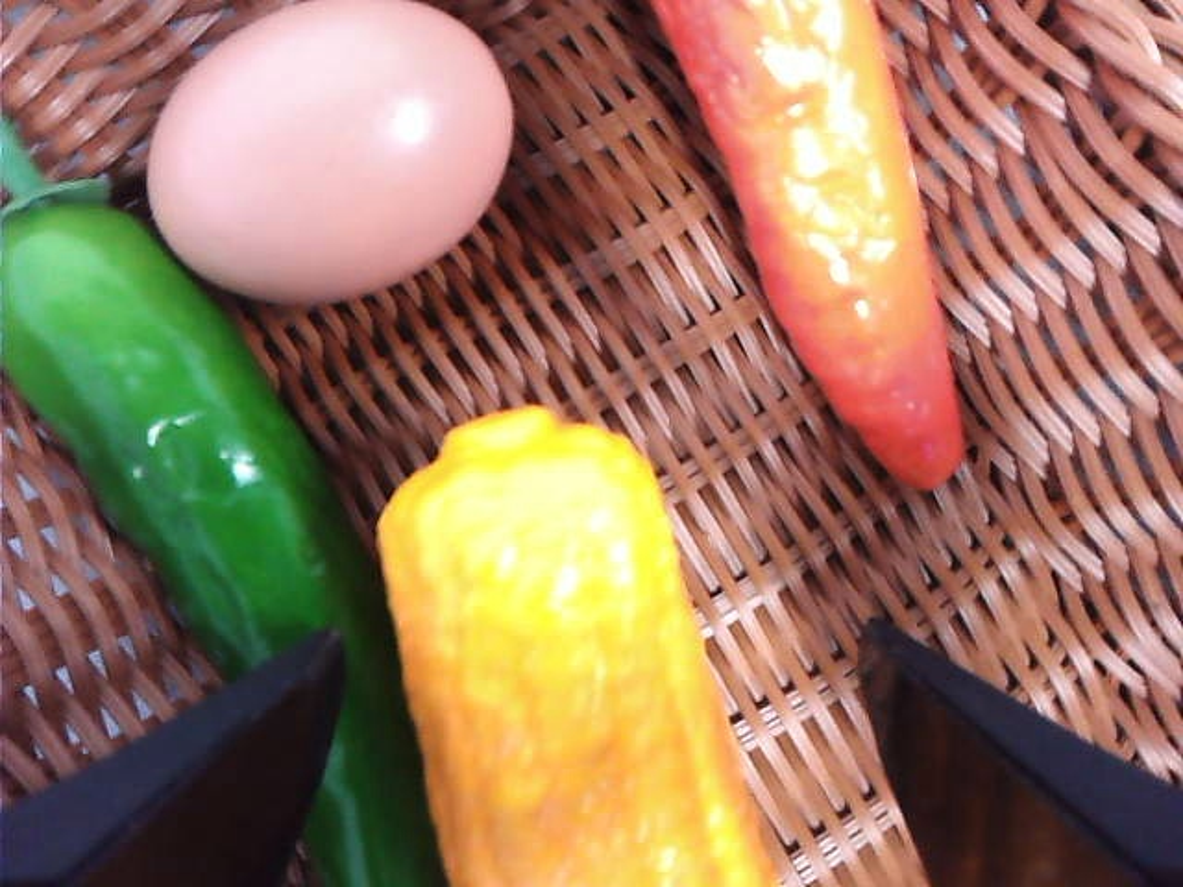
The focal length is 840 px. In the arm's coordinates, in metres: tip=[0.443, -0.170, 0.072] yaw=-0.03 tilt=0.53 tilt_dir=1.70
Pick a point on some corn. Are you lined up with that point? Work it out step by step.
Corn: at (564, 655)
Spot straight below the gripper: (612, 646)
Error right in the image: about -0.005 m
Error up in the image: about 0.000 m
Image right, in the arm's axes = (cos(yaw), sin(yaw)) = (cos(-0.03), sin(-0.03)) = (1.000, -0.030)
Image up, in the arm's axes = (-sin(yaw), cos(yaw)) = (0.030, 1.000)
Move = error right * image right + error up * image up = -0.005 * (1.000, -0.030) + 0.000 * (0.030, 1.000) = (-0.005, 0.000) m
Goal = tip + move = (0.443, -0.170) + (-0.005, 0.000) = (0.438, -0.170) m
Length of the move = sqrt((-0.005)^2 + 0.000^2) = 0.005 m
Lined up (within 0.02 m)? 0.005 < 0.02, so yes
